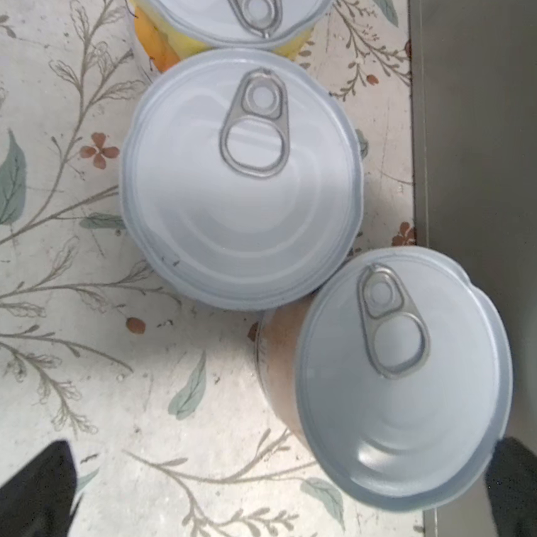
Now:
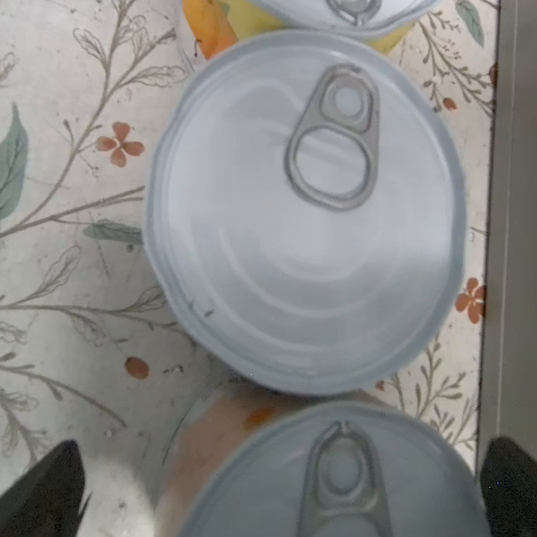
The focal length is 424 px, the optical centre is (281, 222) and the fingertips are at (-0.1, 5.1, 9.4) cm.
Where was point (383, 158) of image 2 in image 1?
[293, 136]
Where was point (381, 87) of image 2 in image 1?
[288, 82]
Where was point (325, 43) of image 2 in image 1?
[241, 56]
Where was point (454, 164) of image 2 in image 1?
[350, 132]
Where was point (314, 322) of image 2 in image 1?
[257, 260]
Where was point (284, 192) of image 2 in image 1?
[221, 170]
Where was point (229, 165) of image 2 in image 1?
[179, 157]
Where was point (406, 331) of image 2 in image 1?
[328, 255]
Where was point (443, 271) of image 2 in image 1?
[350, 210]
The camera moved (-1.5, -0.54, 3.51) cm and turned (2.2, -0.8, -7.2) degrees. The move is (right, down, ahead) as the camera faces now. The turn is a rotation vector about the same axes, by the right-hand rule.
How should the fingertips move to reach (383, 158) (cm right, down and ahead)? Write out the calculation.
Same point in image 1: (293, 136)
Lens distortion: small
Corrected for the turn = (293, 136) rotated by (-2.2, 0.8, 7.2) degrees = (308, 155)
Shift in x = 308 - 383 = -75 px
Pixels from centre = 308 - 281 = 27 px
Depth = (focal length · move right - pixels from centre · move ahead) / shift = (424 · (-1.5) - 27 · 3.51) / (-75) = (-636 - 94.77) / (-75) = -730.77 / (-75) = 9.7 cm
Right of the camera = (x - centre x) · depth / focal length = (383 - 281) · 9.7 / 424 = 2.3 cm
Down from the camera = (y - centre y) · depth / focal length = (158 - 222) · 9.7 / 424 = -1.5 cm
From the fingertips = (right, down, depth) - fingertips = (2.3, -1.5, 9.7) - (-0.1, 5.1, 9.4) = (2.4, -6.6, 0.3) cm
Between the fingers? no
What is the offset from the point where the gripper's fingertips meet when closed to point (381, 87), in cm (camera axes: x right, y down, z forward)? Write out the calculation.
Same point in image 1: (288, 82)
Lens distortion: small
Corrected for the turn = (288, 82) rotated by (-2.2, 0.8, 7.2) degrees = (310, 102)
Shift in x = 310 - 381 = -71 px
Pixels from centre = 310 - 281 = 29 px
Depth = (focal length · move right - pixels from centre · move ahead) / shift = (424 · (-1.5) - 29 · 3.51) / (-71) = (-636 - 101.79) / (-71) = -737.79 / (-71) = 10.4 cm
Right of the camera ≈ 2.5 cm
Down from the camera ≈ -3.1 cm
From the fingertips = (right, down, depth) - fingertips = (2.5, -3.1, 10.4) - (-0.1, 5.1, 9.4) = (2.6, -8.2, 1.0) cm
Between the fingers? no
